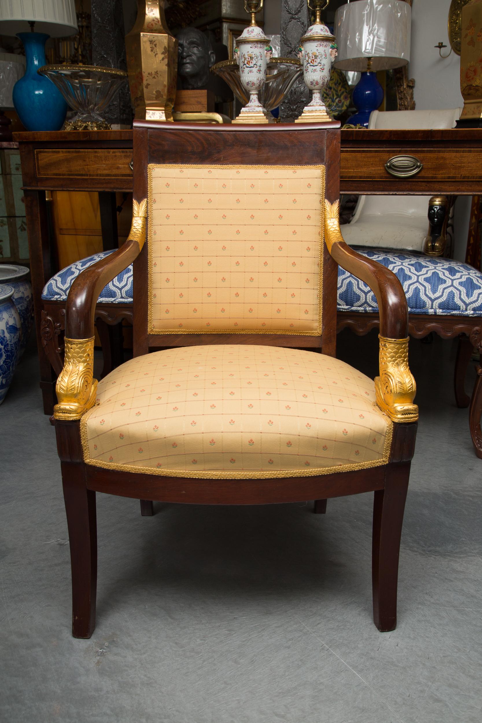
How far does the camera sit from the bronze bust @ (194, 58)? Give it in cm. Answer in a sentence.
From the lens, the bronze bust @ (194, 58) is about 299.6cm away.
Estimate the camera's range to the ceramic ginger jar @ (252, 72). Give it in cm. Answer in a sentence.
The estimated depth of the ceramic ginger jar @ (252, 72) from the camera is 225.3cm.
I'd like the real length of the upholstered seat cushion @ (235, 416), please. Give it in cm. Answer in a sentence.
The true length of the upholstered seat cushion @ (235, 416), not its pixel size, is 53.3cm.
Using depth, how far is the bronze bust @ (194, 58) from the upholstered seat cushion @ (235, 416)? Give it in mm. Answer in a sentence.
Going straight from the bronze bust @ (194, 58) to the upholstered seat cushion @ (235, 416) covers 1837mm.
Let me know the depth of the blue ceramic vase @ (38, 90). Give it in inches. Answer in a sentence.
The depth of the blue ceramic vase @ (38, 90) is 103.7in.
